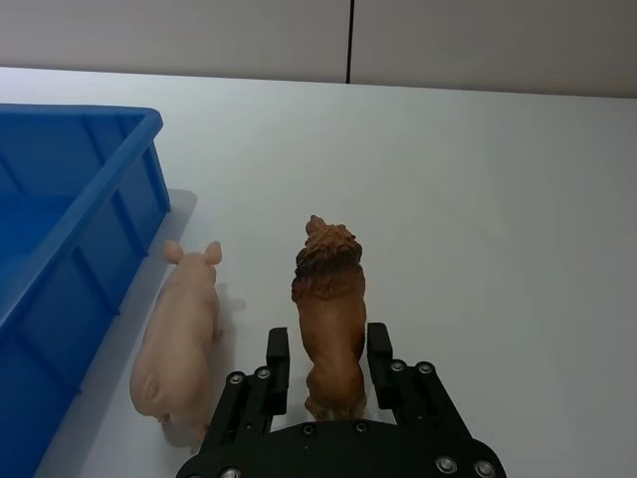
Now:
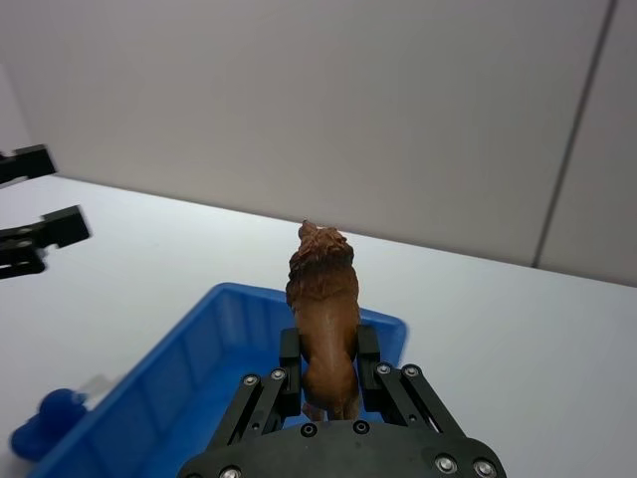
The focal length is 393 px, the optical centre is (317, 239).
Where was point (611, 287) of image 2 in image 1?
[414, 89]
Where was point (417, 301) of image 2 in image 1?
[219, 124]
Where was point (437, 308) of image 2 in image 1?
[240, 127]
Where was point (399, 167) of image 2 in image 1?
out of view
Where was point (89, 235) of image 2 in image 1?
out of view
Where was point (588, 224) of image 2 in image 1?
[388, 21]
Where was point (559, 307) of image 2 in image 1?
[365, 110]
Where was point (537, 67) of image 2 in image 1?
out of view
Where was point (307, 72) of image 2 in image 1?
out of view
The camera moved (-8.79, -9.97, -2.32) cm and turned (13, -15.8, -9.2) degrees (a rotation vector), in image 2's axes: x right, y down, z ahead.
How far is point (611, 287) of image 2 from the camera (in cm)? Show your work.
In image 1: (414, 89)
Lens distortion: small
Corrected for the turn = (414, 89) rotated by (-13, 15.8, 9.2) degrees = (549, 200)
Shift in y = 200 - 287 = -87 px
Pixels from centre = 200 - 239 = -39 px
Depth = (focal length · move down - pixels from centre · move ahead) / shift = (393 · (-9.97) - (-39) · (-2.32)) / (-87) = (-3918.21 - 90.48) / (-87) = -4008.69 / (-87) = 46.1 cm
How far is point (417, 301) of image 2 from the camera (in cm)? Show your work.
In image 1: (219, 124)
Lens distortion: small
Corrected for the turn = (219, 124) rotated by (-13, 15.8, 9.2) degrees = (342, 213)
Shift in y = 213 - 301 = -88 px
Pixels from centre = 213 - 239 = -26 px
Depth = (focal length · move down - pixels from centre · move ahead) / shift = (393 · (-9.97) - (-26) · (-2.32)) / (-88) = (-3918.21 - 60.32) / (-88) = -3978.53 / (-88) = 45.2 cm
